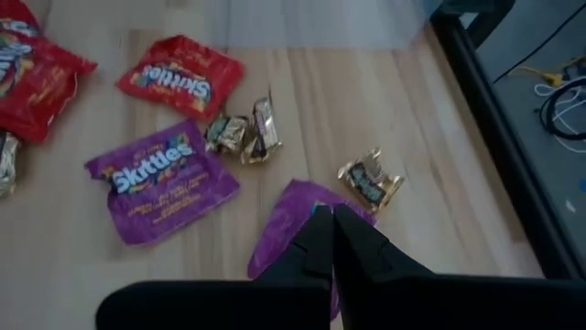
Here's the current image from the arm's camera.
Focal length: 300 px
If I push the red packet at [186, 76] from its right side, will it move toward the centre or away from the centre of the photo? away from the centre
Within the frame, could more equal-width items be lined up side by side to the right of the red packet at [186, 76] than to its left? yes
